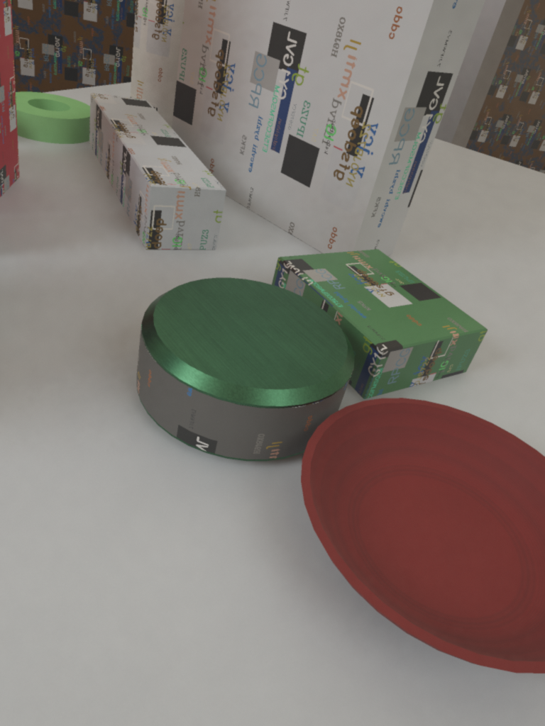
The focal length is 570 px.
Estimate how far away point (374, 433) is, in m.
0.220
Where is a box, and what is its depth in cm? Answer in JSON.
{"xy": [155, 175], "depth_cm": 32.1}
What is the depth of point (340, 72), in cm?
33.0
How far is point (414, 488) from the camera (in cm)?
21.3
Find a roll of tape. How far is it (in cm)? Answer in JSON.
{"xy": [52, 122], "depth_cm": 43.1}
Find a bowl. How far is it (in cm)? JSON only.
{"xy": [436, 525], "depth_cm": 20.1}
